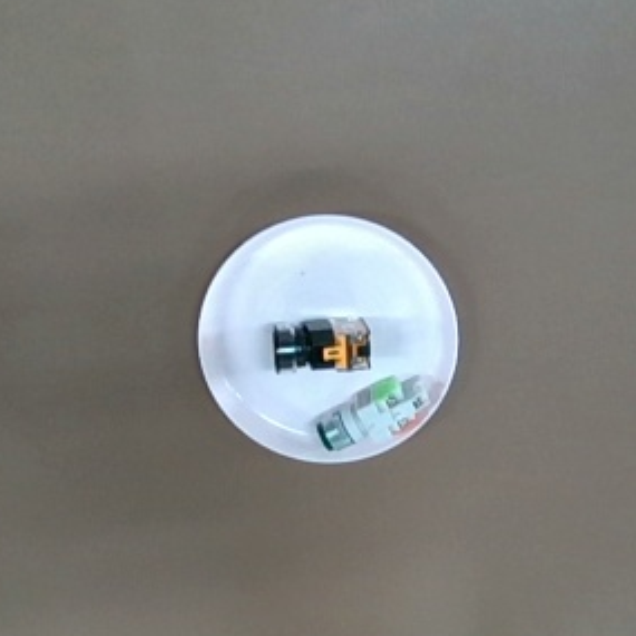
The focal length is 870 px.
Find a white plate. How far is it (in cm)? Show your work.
Location: (320, 264)
Opposite edges: (199, 339), (456, 339)
Apparent size = 456 − 199 = 257 px
Physical size ≈ 18.3 cm
Distance from the camera = focal length × physical size ÷ apparent size = 870 × 18.3 ÷ 257 = 61.9 cm
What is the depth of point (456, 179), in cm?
59.1
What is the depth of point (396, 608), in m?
0.714
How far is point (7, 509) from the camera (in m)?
0.682
